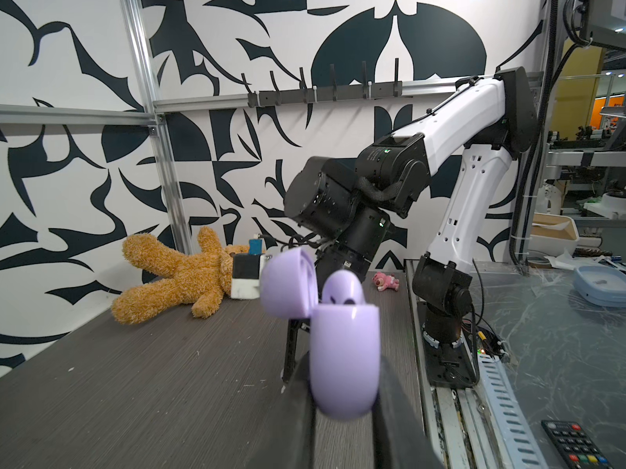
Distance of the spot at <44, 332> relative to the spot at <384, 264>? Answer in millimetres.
794 millimeters.
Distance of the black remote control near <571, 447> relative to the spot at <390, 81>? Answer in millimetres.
674 millimeters.
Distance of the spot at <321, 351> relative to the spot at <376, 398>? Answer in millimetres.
20 millimeters.
